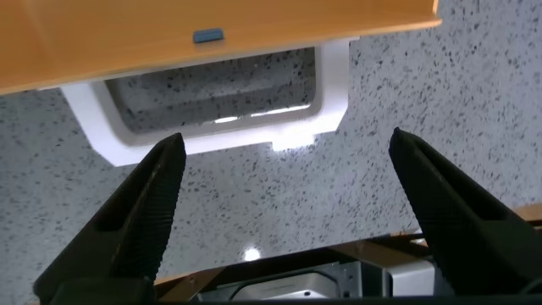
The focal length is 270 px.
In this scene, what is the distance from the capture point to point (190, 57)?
108 mm

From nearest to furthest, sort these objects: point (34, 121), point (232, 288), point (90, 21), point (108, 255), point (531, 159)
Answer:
point (108, 255), point (90, 21), point (34, 121), point (531, 159), point (232, 288)

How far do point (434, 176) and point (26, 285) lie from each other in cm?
32.1

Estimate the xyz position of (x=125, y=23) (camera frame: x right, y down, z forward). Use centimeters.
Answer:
(-7.7, -7.1, 14.9)

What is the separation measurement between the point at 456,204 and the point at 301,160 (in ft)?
0.429

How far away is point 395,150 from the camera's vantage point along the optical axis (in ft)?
0.378

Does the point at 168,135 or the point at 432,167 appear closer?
the point at 432,167

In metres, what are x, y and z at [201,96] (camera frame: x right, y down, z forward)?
(-0.041, -0.036, 0.178)

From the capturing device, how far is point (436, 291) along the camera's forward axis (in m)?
0.326

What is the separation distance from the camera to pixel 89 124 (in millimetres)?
145

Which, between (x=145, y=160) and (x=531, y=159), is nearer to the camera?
(x=145, y=160)

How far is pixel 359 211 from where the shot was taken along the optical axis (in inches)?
9.27

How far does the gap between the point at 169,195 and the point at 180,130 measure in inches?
3.29

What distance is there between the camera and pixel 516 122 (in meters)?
0.210

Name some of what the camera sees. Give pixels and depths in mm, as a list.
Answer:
- handle [222, 128]: 160 mm

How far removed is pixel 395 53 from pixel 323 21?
0.061 m

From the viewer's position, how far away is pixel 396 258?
1.070ft

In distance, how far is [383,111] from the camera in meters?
0.195
